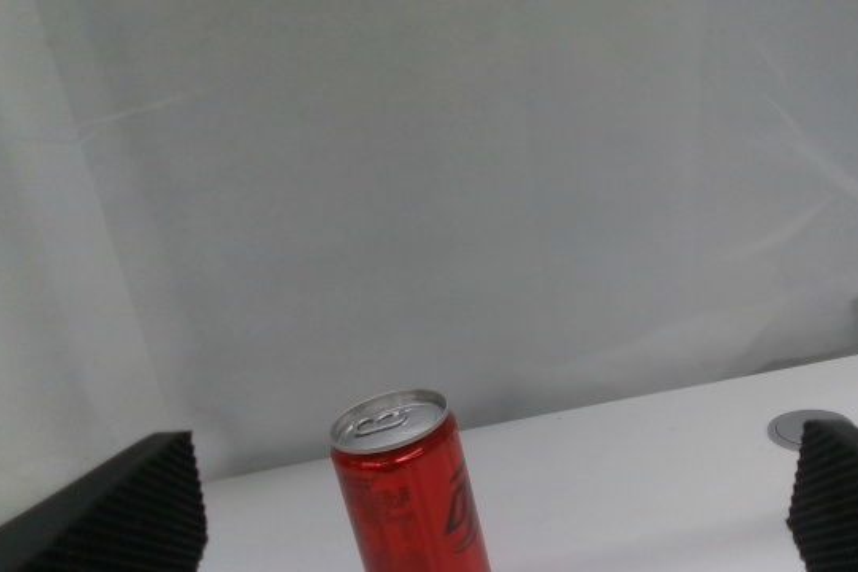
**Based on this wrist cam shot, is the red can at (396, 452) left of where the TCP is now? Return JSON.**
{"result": true}

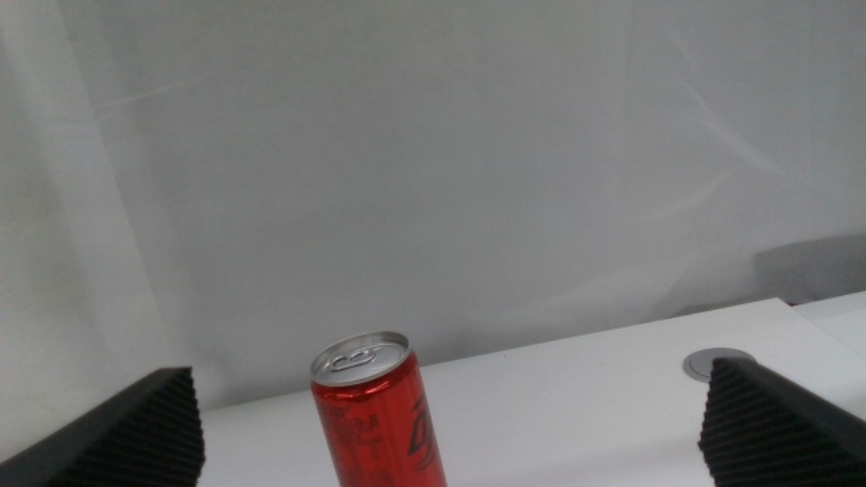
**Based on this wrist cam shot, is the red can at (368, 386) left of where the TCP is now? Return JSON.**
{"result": true}

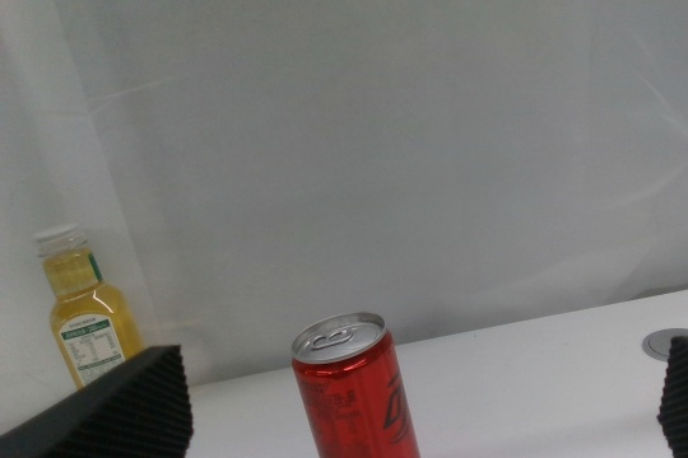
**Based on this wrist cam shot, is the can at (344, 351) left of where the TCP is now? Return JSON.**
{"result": true}

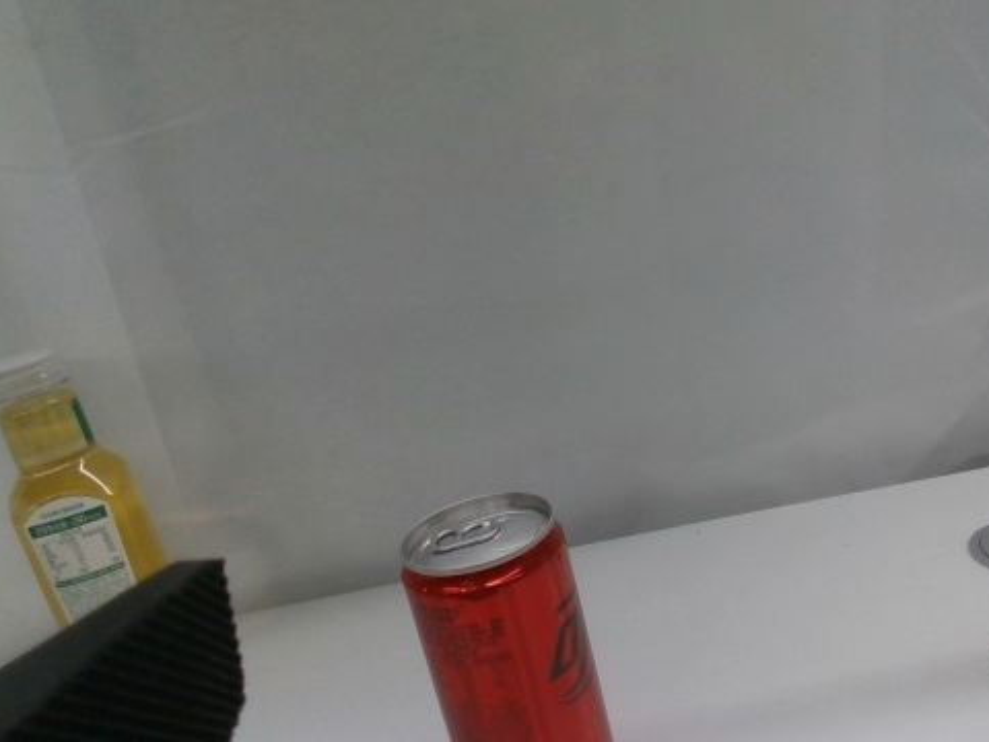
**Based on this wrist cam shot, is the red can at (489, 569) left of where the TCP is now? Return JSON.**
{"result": true}

